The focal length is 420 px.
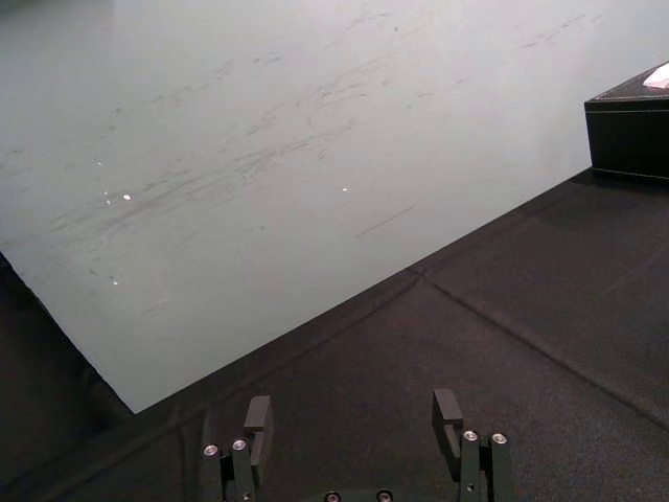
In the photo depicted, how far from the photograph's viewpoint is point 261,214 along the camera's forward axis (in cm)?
68.0

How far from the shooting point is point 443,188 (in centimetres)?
76.9

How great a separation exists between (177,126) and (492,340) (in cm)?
51.5

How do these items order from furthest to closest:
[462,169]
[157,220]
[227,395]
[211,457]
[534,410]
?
[462,169], [157,220], [227,395], [534,410], [211,457]

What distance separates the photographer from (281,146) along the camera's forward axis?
25.90 inches

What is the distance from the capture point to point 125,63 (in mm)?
569

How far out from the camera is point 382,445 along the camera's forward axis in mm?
344

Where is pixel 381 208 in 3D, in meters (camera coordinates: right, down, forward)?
(0.076, -0.076, 0.741)

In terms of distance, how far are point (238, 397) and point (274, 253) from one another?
27.3 centimetres

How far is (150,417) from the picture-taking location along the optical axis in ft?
1.746

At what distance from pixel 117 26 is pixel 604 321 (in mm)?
669

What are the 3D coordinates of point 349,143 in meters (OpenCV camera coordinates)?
(0.019, -0.178, 0.689)

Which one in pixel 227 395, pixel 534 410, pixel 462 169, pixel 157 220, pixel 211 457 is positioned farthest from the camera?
pixel 462 169

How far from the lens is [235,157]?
25.25 inches

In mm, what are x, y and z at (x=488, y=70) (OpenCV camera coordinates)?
(266, -319, 728)

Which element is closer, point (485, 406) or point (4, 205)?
point (485, 406)

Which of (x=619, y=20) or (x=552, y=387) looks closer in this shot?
(x=552, y=387)

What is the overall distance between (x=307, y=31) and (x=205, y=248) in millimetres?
370

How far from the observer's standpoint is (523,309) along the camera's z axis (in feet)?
1.325

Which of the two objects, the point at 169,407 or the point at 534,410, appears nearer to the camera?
the point at 534,410

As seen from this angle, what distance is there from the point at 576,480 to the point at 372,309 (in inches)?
12.76

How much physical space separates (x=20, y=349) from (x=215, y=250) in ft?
0.984

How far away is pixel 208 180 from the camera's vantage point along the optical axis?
64.0cm
